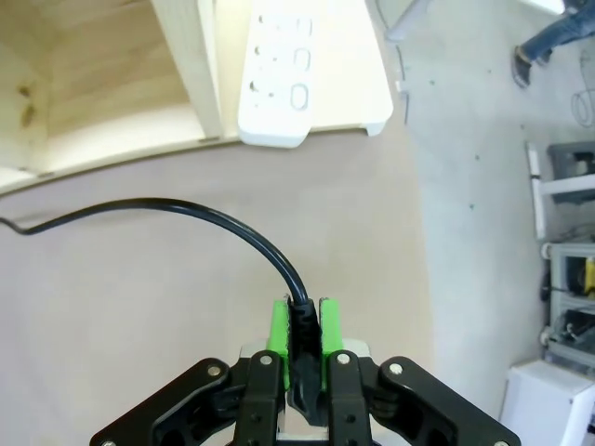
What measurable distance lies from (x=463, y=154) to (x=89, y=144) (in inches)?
60.23

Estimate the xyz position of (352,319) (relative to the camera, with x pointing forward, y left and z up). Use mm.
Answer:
(403, -67, -109)

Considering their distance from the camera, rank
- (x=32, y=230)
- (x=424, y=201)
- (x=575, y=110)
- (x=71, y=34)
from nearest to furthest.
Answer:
1. (x=71, y=34)
2. (x=32, y=230)
3. (x=424, y=201)
4. (x=575, y=110)

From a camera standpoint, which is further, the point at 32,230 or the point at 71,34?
the point at 32,230

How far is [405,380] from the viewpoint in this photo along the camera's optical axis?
0.295 feet

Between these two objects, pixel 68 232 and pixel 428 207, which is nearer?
pixel 68 232

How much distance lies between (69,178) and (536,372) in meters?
1.97

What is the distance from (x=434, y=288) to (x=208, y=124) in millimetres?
1359

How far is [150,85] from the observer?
0.30 meters

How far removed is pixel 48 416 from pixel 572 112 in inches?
106.44

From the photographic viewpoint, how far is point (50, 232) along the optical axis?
0.35 m

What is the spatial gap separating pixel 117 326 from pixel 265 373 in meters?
0.35

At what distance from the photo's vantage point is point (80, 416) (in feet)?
1.14

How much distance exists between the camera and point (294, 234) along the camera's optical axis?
394 millimetres

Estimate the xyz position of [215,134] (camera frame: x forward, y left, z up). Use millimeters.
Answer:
(306, 79, 91)

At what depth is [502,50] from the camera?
1501mm

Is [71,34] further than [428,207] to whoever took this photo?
No

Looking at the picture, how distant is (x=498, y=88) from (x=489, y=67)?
0.425ft

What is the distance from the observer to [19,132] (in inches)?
9.07

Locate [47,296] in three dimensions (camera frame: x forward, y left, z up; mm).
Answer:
(347, 324, -86)

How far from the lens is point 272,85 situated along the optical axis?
30.5 centimetres

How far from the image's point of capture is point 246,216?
0.39m

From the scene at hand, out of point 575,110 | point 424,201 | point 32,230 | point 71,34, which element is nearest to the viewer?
point 71,34
